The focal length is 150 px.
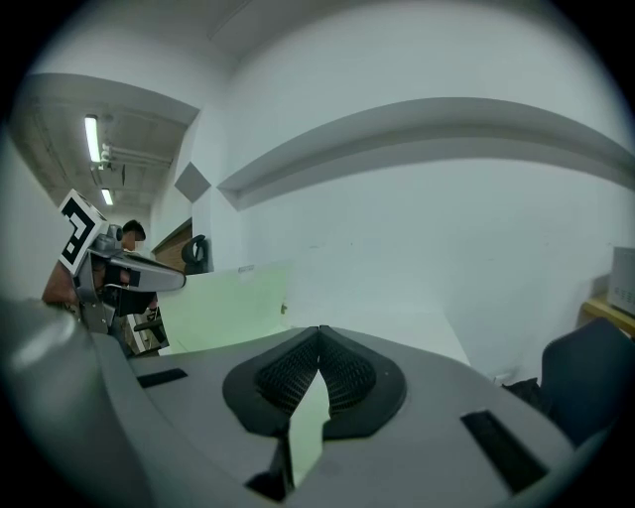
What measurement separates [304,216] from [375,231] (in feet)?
1.072

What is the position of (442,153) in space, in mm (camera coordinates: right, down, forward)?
(448, -370, 390)

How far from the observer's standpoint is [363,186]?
54.4cm

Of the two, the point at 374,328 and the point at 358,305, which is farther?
the point at 358,305

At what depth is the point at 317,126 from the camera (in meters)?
0.442

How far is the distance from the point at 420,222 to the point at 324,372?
547 millimetres

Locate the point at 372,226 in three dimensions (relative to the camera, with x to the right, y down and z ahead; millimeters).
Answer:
(204, -107, 544)

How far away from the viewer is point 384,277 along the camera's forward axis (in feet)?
1.761

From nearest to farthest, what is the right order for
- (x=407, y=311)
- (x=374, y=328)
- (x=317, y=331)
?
1. (x=317, y=331)
2. (x=374, y=328)
3. (x=407, y=311)

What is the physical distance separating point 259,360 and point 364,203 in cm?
58.5

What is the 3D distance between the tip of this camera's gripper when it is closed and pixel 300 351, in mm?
25

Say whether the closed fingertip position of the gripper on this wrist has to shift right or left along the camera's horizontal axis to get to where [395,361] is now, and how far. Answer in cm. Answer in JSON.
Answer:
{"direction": "right", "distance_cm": 4.5}

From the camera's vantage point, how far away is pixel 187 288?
0.171m

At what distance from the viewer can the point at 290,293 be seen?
0.754 meters

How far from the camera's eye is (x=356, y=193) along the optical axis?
22.02 inches

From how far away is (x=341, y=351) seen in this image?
7.9 centimetres

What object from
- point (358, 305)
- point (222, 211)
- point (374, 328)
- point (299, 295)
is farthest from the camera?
point (222, 211)

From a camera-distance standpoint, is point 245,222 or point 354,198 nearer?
point 354,198

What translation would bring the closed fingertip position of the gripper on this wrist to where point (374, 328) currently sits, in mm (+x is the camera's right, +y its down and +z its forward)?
(190, 190, 341)

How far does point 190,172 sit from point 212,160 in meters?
0.163

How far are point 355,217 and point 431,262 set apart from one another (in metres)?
0.324

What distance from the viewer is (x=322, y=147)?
571 mm

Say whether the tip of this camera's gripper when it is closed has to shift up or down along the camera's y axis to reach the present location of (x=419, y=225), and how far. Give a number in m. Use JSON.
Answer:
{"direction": "up", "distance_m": 0.155}

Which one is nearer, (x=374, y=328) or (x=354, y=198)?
(x=374, y=328)

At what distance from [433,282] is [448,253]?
0.378 ft

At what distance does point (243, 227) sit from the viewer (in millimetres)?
902

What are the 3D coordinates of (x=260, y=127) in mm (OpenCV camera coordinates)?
(-280, -615, 568)
